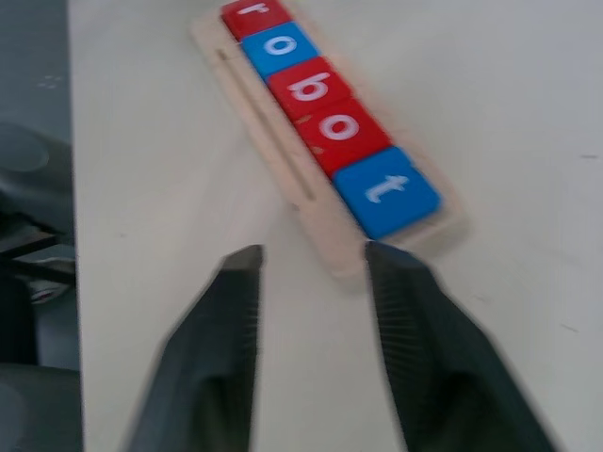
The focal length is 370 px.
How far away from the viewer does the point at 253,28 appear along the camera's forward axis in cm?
19.4

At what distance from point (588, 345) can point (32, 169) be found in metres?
0.42

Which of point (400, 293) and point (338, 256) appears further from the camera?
point (338, 256)

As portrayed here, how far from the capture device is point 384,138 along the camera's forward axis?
0.499ft

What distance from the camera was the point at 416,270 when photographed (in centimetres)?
7.7

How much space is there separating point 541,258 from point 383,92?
0.10 meters

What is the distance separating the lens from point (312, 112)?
0.16m

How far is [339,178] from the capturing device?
5.71 inches

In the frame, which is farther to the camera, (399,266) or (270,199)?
(270,199)

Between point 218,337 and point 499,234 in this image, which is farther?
point 499,234

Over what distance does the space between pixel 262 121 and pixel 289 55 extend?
0.04 metres

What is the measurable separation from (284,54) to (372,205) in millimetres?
95

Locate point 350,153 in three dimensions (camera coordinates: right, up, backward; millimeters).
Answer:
(22, 29, -150)

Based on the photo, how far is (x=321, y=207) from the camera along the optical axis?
5.83 inches

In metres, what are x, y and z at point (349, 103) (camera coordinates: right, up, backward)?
(0.023, 0.054, -0.164)

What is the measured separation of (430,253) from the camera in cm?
14.6

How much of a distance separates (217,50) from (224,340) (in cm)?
17.8

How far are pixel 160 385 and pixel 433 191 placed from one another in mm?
115

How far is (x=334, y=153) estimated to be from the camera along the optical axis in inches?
5.93

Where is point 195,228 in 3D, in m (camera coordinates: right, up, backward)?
(-0.046, -0.001, -0.171)

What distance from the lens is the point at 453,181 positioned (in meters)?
0.16
